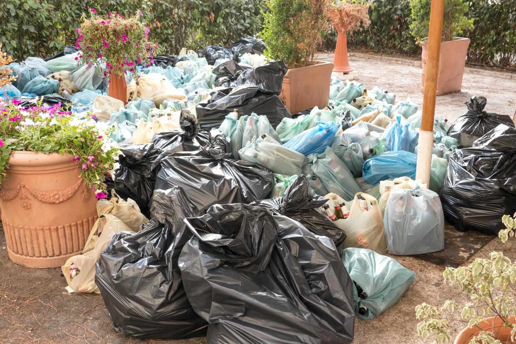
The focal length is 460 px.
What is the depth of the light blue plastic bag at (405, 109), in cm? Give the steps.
Opposite edges: (391, 109), (417, 110)
Physical size: about 27.7 cm
Size in pixels = sqrt((417 - 391)^2 + (110 - 109)^2) = 26 px
Depth = focal length * physical size / size in pixels = 460 * 27.7 / 26 = 490.1 cm
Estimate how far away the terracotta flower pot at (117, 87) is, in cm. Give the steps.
Opposite edges: (124, 76), (124, 103)
Physical size: about 32.2 cm
Size in pixels = 103 - 76 = 27 px
Depth = focal length * physical size / size in pixels = 460 * 32.2 / 27 = 548.6 cm
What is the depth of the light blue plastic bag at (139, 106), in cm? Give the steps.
Opposite edges: (125, 106), (155, 107)
Physical size: about 33.0 cm
Size in pixels = sqrt((155 - 125)^2 + (107 - 106)^2) = 30 px
Depth = focal length * physical size / size in pixels = 460 * 33.0 / 30 = 506.0 cm
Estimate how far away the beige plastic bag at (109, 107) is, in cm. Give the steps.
Opposite edges: (98, 120), (121, 101)
Physical size: about 32.0 cm
Size in pixels = sqrt((121 - 98)^2 + (120 - 101)^2) = 30 px
Depth = focal length * physical size / size in pixels = 460 * 32.0 / 30 = 490.7 cm
